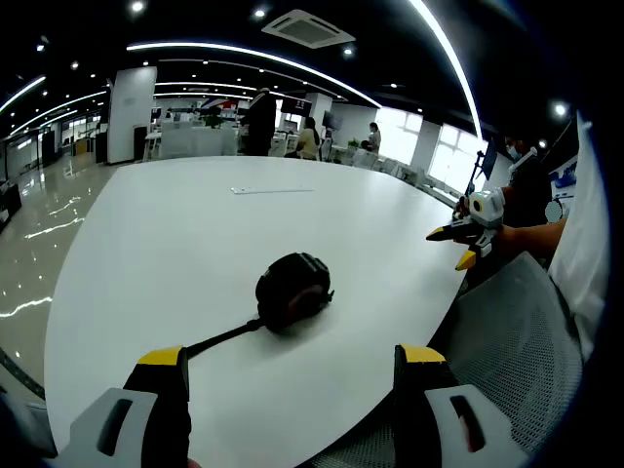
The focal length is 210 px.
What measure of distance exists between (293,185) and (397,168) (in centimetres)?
468.3

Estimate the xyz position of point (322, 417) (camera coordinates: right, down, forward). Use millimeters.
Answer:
(20, 171, 154)

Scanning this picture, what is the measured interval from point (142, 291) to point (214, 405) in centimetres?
18.6

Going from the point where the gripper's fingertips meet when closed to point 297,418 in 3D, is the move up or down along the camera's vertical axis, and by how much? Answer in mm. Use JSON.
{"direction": "down", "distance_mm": 109}

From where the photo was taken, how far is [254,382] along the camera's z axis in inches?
6.91

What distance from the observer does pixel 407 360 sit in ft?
0.24

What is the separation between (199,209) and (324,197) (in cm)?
41.5

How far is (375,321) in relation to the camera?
0.918 ft

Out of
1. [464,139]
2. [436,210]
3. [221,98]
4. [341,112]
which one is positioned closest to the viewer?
[436,210]

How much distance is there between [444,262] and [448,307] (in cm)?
21.3

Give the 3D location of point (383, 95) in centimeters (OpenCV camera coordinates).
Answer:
(240.3, -448.3, 456.2)

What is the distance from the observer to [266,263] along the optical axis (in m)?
0.34

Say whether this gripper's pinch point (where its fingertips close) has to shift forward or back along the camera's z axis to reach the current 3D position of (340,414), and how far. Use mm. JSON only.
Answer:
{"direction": "forward", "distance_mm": 43}

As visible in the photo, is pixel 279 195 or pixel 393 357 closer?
pixel 393 357

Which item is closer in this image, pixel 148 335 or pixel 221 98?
pixel 148 335

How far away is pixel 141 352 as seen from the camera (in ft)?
0.52

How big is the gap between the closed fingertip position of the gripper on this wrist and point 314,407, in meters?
0.12

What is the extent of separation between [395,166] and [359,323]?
5081 millimetres

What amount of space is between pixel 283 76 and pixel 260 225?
6829mm

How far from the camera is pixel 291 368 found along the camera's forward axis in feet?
0.65

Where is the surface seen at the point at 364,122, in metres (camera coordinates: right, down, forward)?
(2.052, -4.131, 5.773)

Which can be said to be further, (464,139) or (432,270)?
(464,139)

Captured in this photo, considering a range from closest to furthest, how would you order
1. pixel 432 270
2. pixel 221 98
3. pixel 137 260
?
pixel 137 260 → pixel 432 270 → pixel 221 98

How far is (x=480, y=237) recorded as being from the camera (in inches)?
12.94

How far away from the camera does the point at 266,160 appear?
105.7 centimetres

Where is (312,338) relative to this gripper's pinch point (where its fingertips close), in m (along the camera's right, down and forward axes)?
(0.009, 0.055, 0.122)

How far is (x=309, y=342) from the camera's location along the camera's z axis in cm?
23.2
